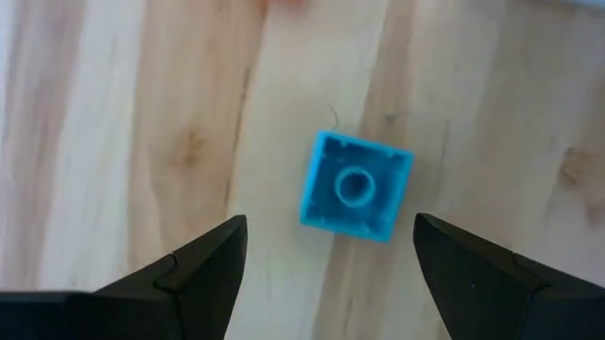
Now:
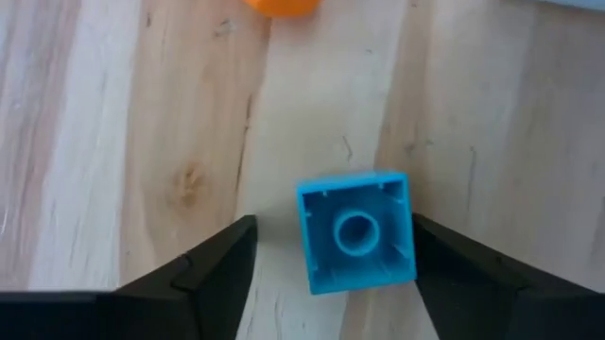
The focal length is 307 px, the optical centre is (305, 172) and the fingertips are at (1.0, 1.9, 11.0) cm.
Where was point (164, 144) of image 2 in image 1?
[170, 108]
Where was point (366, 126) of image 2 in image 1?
[352, 98]
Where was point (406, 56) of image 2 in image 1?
[390, 40]
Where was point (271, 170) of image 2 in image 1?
[266, 135]
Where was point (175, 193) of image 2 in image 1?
[178, 153]
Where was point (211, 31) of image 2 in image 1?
[214, 6]
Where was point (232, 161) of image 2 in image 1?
[230, 125]
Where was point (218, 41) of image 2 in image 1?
[221, 14]
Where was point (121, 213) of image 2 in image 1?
[129, 171]
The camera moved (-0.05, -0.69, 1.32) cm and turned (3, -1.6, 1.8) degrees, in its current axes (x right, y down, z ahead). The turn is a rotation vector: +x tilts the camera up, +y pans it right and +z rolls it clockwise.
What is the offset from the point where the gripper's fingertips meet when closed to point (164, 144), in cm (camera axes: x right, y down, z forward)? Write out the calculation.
Same point in image 1: (170, 108)
Lens distortion: small, but the shift is too small to rely on once the turn is undone
Depth ≈ 10.4 cm
Right of the camera = (x - centre x) * depth / focal length = (164 - 305) * 10.4 / 307 = -4.8 cm
Down from the camera = (y - centre y) * depth / focal length = (144 - 172) * 10.4 / 307 = -0.9 cm
Offset = (right, down, depth) - fingertips = (-4.8, -0.9, 10.4) - (1.0, 1.9, 11.0) = (-5.8, -2.8, -0.6) cm
Between the fingers? no
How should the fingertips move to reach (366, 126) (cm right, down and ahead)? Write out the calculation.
Same point in image 1: (352, 98)
Lens distortion: small
Corrected for the turn = (352, 98) rotated by (-3, 1.6, -1.8) degrees = (358, 113)
Parallax in y = 113 - 126 = -13 px
Pixels from centre = 113 - 172 = -59 px
Depth = (focal length * move down - pixels from centre * move ahead) / parallax = (307 * (-0.69) - (-59) * 1.32) / (-13) = (-211.83 - (-77.88)) / (-13) = -133.95 / (-13) = 10.3 cm
Right of the camera = (x - centre x) * depth / focal length = (366 - 305) * 10.3 / 307 = 2.0 cm
Down from the camera = (y - centre y) * depth / focal length = (126 - 172) * 10.3 / 307 = -1.5 cm
Offset = (right, down, depth) - fingertips = (2.0, -1.5, 10.3) - (1.0, 1.9, 11.0) = (1.0, -3.4, -0.7) cm
Between the fingers? no
